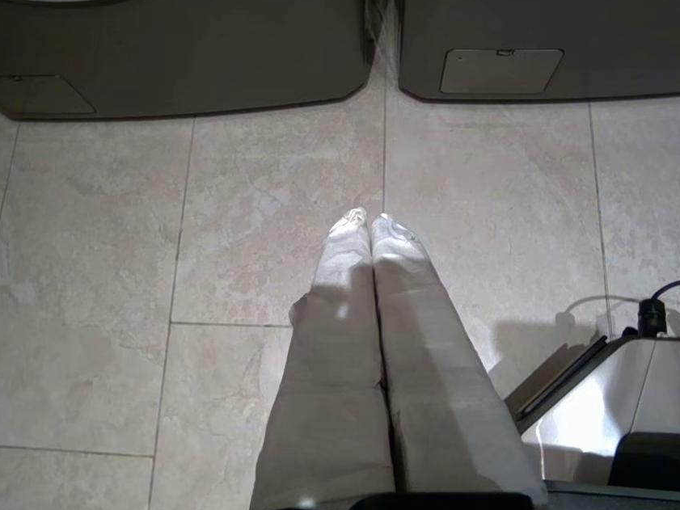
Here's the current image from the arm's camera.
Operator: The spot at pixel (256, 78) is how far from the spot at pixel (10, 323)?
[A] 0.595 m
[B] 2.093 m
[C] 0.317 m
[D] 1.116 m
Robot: [A] 0.595 m
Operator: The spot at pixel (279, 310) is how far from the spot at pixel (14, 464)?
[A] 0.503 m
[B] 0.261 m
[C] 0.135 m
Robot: [A] 0.503 m
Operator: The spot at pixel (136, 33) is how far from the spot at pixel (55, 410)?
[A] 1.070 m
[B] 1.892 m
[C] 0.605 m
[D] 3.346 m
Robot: [C] 0.605 m
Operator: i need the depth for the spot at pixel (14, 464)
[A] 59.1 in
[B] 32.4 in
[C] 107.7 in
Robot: [B] 32.4 in
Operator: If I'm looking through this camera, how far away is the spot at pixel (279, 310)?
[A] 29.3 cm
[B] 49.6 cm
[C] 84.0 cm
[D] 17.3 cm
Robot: [C] 84.0 cm
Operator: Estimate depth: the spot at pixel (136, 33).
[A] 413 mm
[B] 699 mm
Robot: [B] 699 mm
